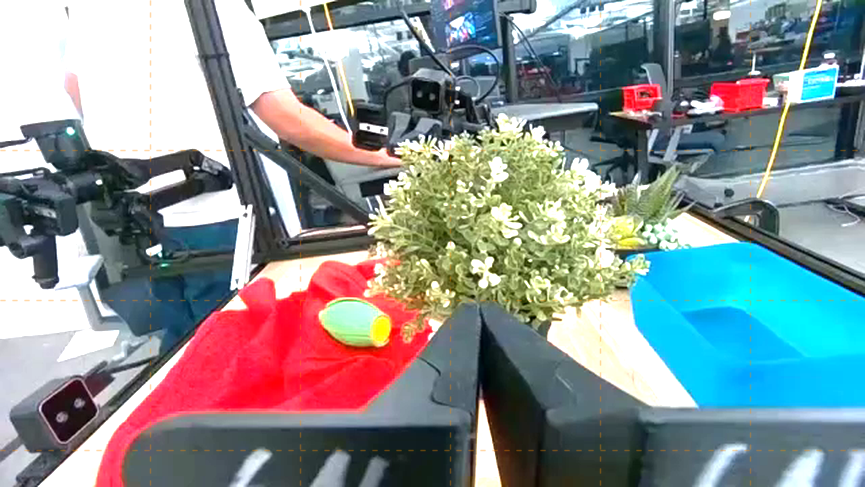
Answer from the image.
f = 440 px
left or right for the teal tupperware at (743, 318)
right

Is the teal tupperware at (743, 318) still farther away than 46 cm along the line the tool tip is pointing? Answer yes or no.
No

